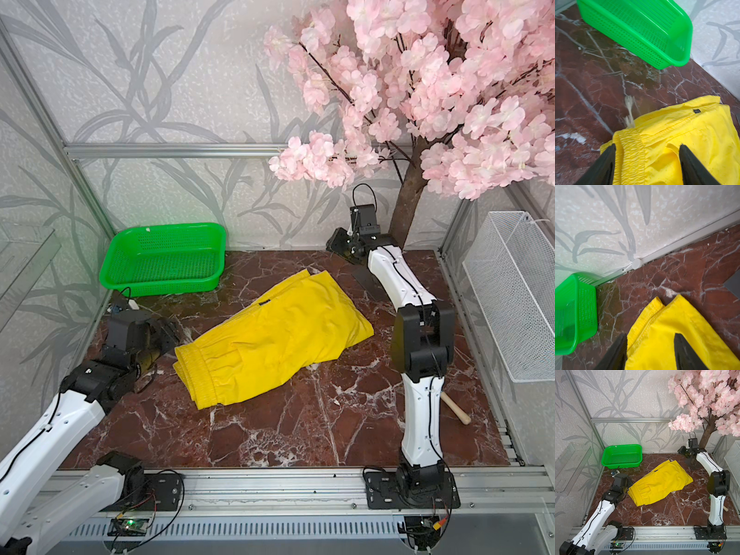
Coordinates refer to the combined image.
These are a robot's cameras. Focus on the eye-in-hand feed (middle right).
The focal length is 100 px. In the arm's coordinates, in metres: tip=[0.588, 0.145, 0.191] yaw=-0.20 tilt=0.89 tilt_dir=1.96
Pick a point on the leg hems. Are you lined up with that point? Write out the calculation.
Leg hems: at (658, 306)
Spot straight below the gripper: (694, 318)
Gap right in the image ≈ -0.086 m
Gap up in the image ≈ 0.023 m
Image right, in the arm's axes = (cos(yaw), sin(yaw)) = (cos(-0.20), sin(-0.20)) = (0.980, -0.199)
Image up, in the arm's axes = (-sin(yaw), cos(yaw)) = (0.199, 0.980)
Move = gap right × image right + gap up × image up = -0.086 × (0.980, -0.199) + 0.023 × (0.199, 0.980) = (-0.080, 0.040) m
Target = tip + move = (0.588, 0.145) + (-0.080, 0.040) = (0.508, 0.185) m
Length of the move = √((-0.080)² + 0.040²) = 0.089 m
Lined up (within 0.02 m)? 0.089 ≥ 0.02, so no
